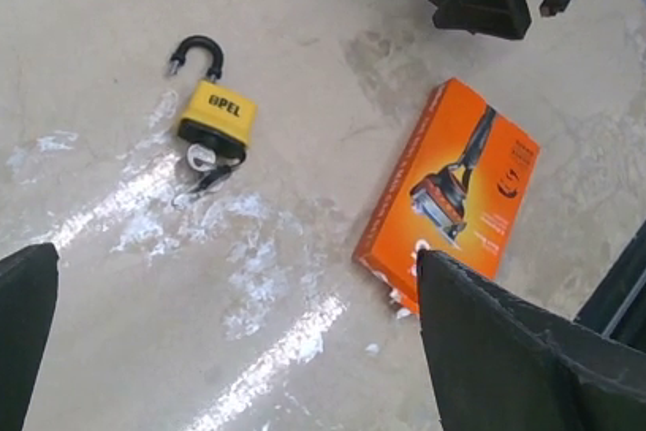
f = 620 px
Q: Would the orange razor box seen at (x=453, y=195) remain out ahead of the end effector after it moves 10 centimetres forward? Reply YES or NO.
A: YES
Q: L/R offset to the orange razor box from the tips? Round it. Say it as you would aloud.
A: right: fifteen centimetres
